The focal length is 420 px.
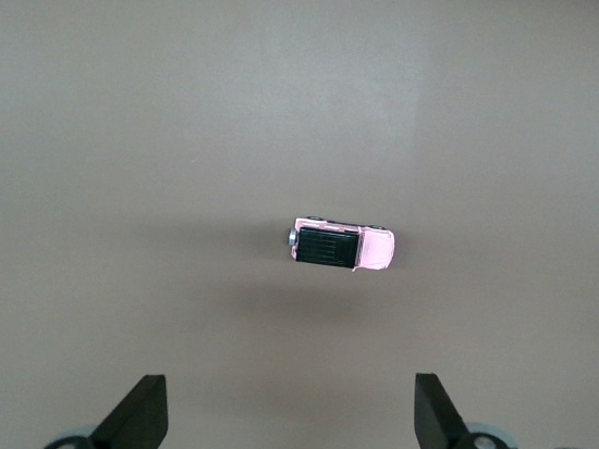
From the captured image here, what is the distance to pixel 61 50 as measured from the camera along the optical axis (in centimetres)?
50.5

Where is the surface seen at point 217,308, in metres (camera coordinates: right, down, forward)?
(-0.107, 0.109, 0.556)

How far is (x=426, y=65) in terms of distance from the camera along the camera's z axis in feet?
1.634

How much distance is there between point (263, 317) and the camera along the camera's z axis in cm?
55.7

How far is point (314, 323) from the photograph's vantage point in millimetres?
557

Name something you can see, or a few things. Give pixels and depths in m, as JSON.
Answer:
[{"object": "jeep", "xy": [342, 246], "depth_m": 0.490}]

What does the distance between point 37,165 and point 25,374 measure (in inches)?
11.06

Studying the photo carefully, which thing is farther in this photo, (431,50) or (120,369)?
(120,369)

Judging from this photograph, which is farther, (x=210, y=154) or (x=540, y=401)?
(x=540, y=401)

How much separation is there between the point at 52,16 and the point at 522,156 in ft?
1.925

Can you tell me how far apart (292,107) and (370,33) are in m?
0.127

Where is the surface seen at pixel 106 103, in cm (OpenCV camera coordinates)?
(-23.2, -14.5, 51.5)

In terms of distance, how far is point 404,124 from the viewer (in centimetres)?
51.1

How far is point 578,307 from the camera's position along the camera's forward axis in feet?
1.786

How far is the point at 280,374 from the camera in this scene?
570mm

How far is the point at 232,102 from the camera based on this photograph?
51.1 centimetres

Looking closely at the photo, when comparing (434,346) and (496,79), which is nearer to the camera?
(496,79)

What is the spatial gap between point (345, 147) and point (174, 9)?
0.842 ft
